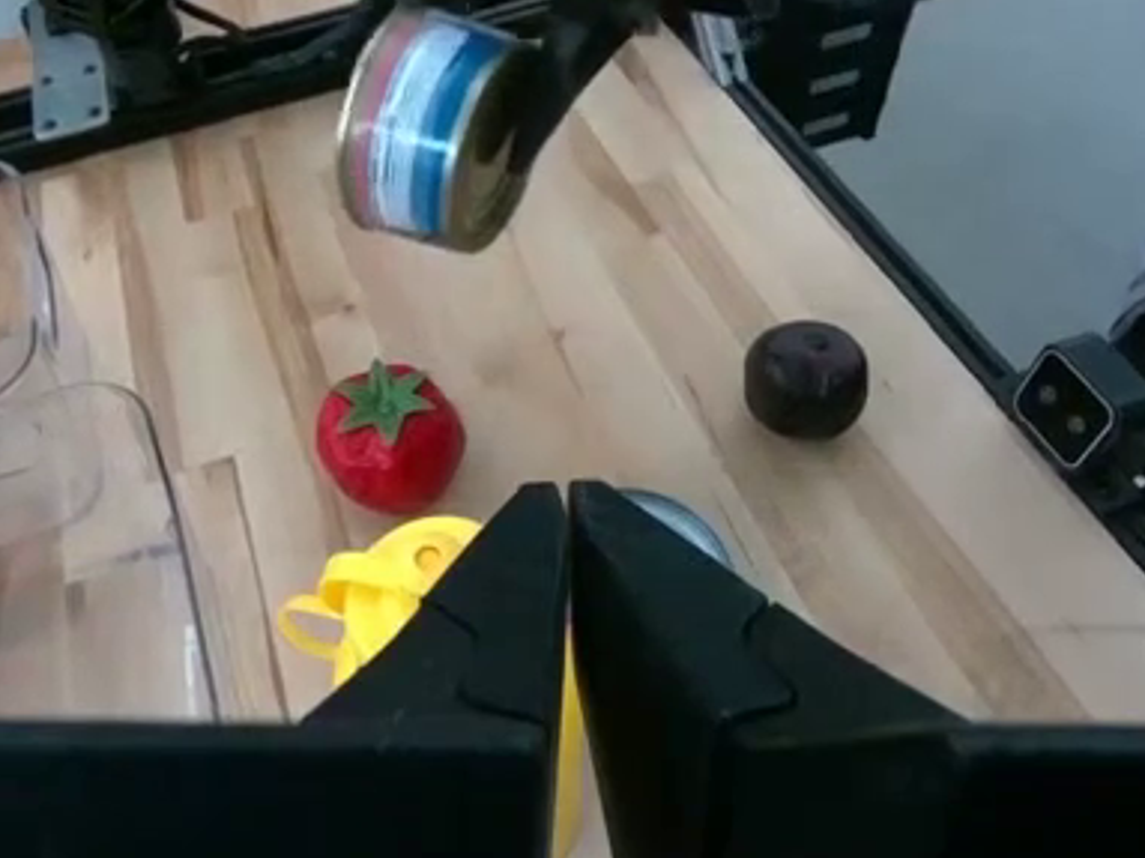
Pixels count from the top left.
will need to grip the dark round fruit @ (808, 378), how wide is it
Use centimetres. 5.4 cm
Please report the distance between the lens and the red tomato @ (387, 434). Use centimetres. 41.6 cm
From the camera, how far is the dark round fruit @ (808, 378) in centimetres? 43.4 cm
